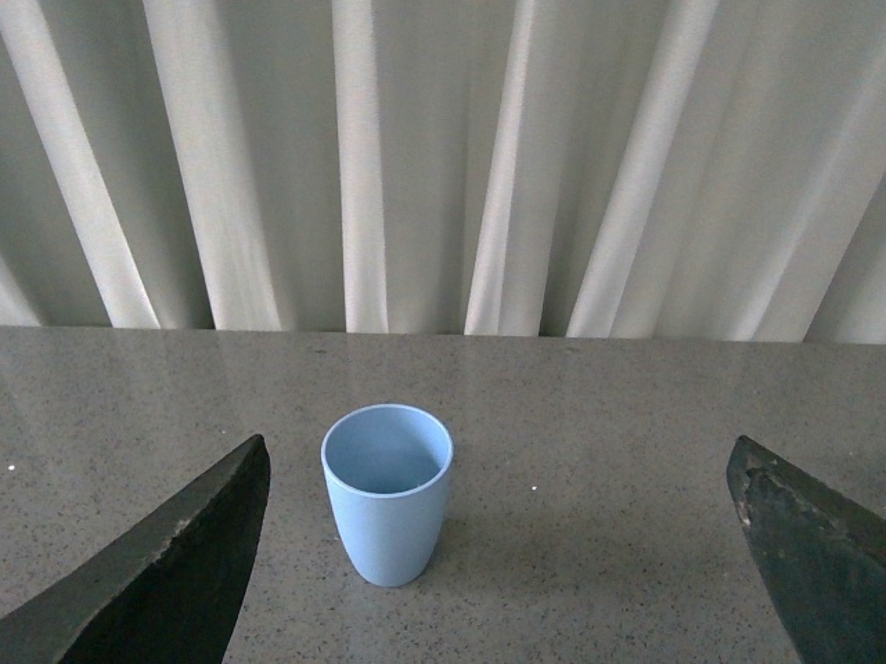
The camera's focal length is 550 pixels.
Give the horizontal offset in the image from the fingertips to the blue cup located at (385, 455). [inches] Left 1.9in.
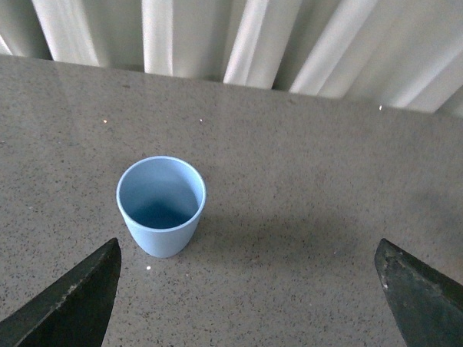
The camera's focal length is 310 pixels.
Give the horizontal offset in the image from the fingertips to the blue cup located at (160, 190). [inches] Left 2.7in.
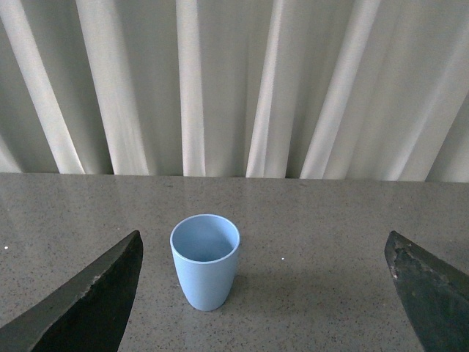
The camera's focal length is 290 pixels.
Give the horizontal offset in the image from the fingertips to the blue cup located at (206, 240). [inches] Left 1.8in.
